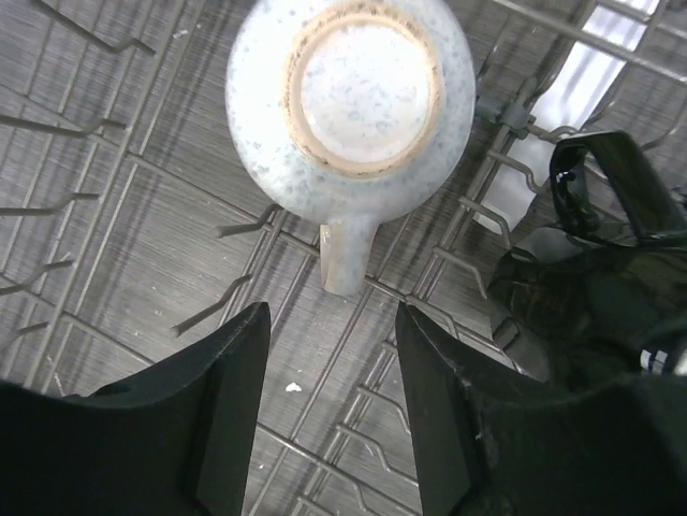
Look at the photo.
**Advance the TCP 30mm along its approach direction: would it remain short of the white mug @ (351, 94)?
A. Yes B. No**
A. Yes

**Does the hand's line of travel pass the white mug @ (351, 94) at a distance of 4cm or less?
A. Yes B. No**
B. No

